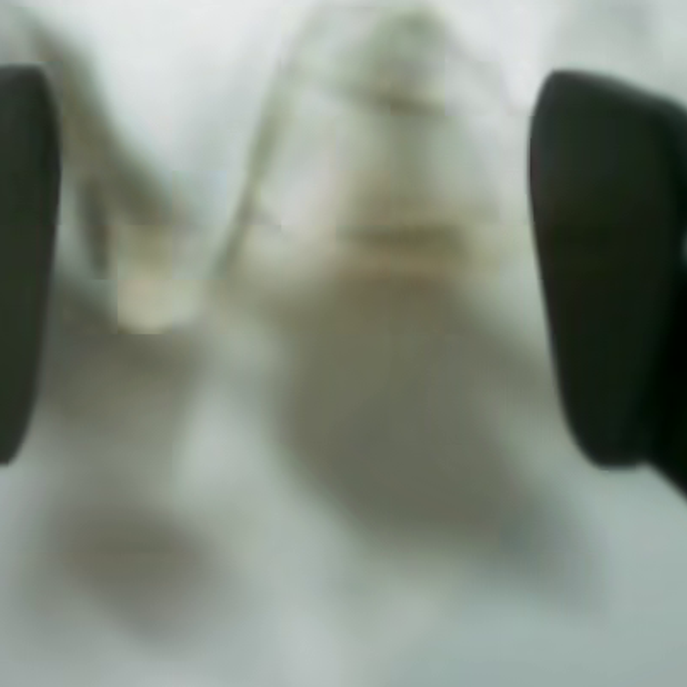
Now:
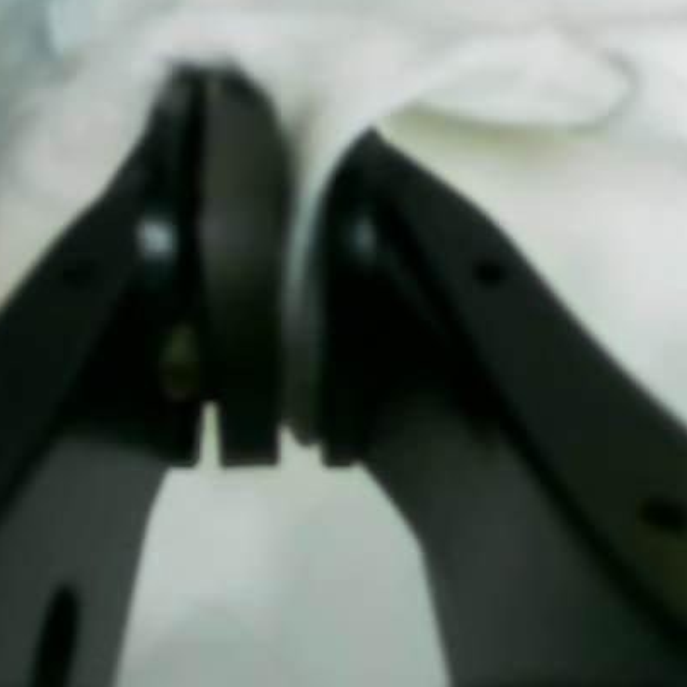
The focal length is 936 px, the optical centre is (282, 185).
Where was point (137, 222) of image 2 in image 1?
on the gripper
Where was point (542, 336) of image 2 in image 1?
on the gripper
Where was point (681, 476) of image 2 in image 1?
on the gripper
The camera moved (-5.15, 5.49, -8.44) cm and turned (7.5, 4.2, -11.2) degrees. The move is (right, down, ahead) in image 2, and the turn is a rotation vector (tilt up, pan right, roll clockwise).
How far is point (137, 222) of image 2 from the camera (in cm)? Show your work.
Same point in image 1: it moves with the camera, so can't triangulate
Depth by eye ≈ 9.1 cm
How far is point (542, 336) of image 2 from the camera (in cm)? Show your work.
Same point in image 1: it moves with the camera, so can't triangulate
Depth by eye ≈ 7.6 cm
